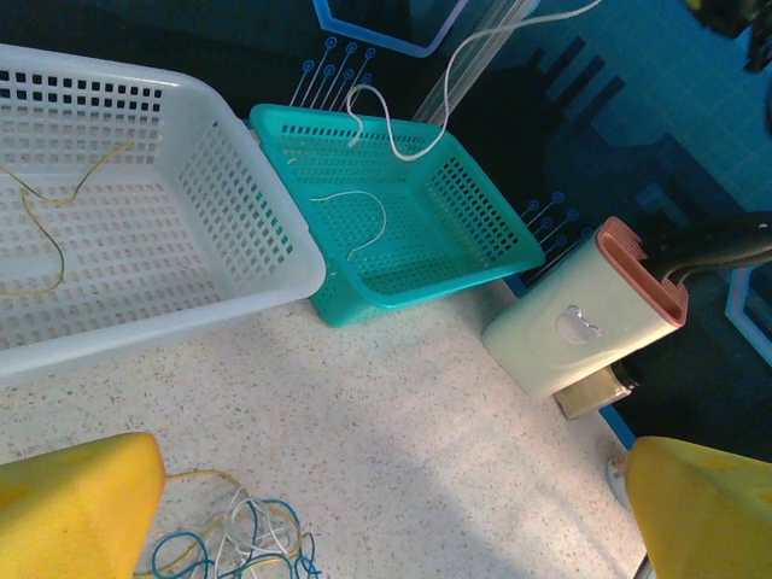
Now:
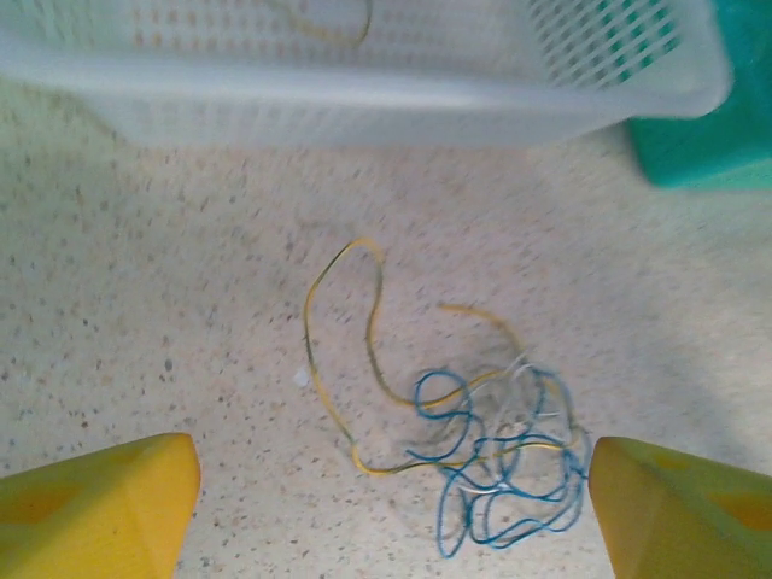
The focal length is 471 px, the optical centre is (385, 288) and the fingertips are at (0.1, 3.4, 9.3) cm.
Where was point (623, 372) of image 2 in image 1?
[336, 475]
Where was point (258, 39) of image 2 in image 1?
out of view
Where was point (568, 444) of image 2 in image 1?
[291, 551]
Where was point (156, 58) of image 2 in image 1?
out of view
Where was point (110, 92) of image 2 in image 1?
out of view
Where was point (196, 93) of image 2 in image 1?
out of view
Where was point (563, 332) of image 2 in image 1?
[281, 461]
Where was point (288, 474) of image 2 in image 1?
out of view
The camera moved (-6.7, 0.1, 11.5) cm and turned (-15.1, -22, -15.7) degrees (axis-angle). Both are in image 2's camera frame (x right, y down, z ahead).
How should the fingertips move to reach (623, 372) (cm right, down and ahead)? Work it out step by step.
In image 1: (336, 475)
Lens distortion: small
With the camera's turn undone = (336, 475) rotated by (15.1, 22, 15.7) degrees = (486, 350)
Disparity in x = 486 − 623 = -137 px
Pixels from centre = 486 − 385 = 101 px
Depth = (focal length × move right − pixels from centre × move ahead) / disparity = (471 × (-6.7) − 101 × 11.5) / (-137) = (-3155.7 − 1161.5) / (-137) = -4317.2 / (-137) = 31.5 cm
Right of the camera = (x − centre x) × depth / focal length = (623 − 385) × 31.5 / 471 = 15.9 cm
Down from the camera = (y − centre y) × depth / focal length = (372 − 288) × 31.5 / 471 = 5.6 cm
Offset = (right, down, depth) − fingertips = (15.9, 5.6, 31.5) − (0.1, 3.4, 9.3) = (15.8, 2.2, 22.2) cm
Between the fingers? no
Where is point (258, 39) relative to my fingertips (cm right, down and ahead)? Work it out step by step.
In image 1: out of view, so can't triangulate
Depth ≈ 27.2 cm
Right of the camera ≈ -7.4 cm
Down from the camera ≈ -14.6 cm
Offset = (right, down, depth) − fingertips = (-7.4, -14.6, 27.2) − (0.1, 3.4, 9.3) = (-7.5, -18.0, 17.9) cm
Between the fingers? no
